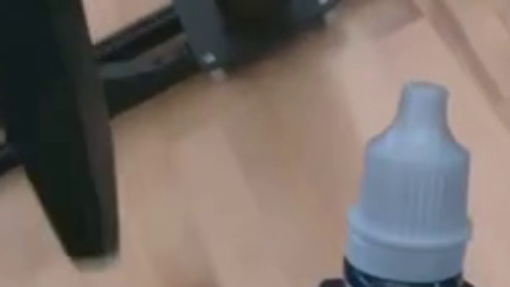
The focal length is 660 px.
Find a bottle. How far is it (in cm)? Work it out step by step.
Pixel: (409, 224)
Edges: (348, 246), (461, 259)
Apparent span = sqrt((461 - 348)**2 + (259 - 246)**2) = 114 px
Physical span ~ 1.6 cm
Depth = focal length * physical span / apparent span = 660 * 1.6 / 114 = 9.3 cm
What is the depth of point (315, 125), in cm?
51.5
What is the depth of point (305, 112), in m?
0.522
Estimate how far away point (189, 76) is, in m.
0.570
